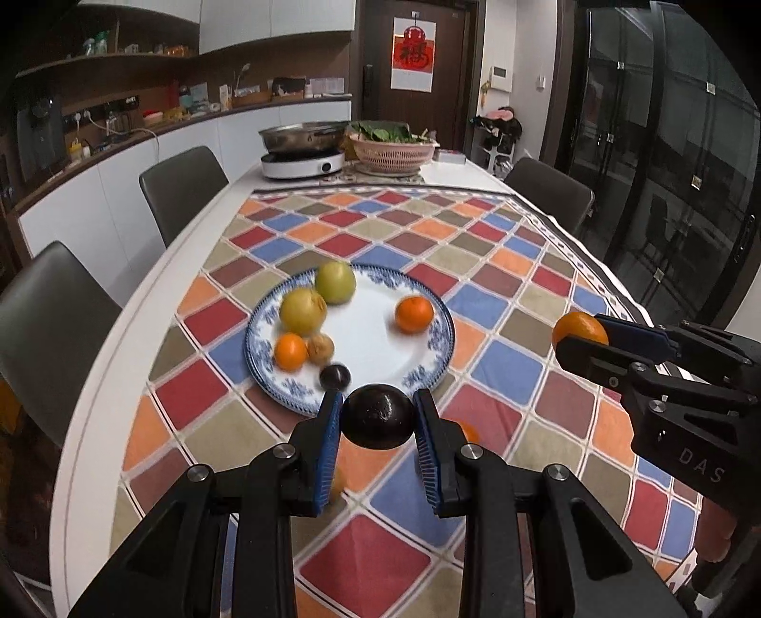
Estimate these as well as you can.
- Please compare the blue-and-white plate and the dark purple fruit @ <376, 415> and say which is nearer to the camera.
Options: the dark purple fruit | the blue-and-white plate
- the dark purple fruit
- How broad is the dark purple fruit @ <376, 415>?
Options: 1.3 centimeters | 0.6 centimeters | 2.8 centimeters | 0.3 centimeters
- 2.8 centimeters
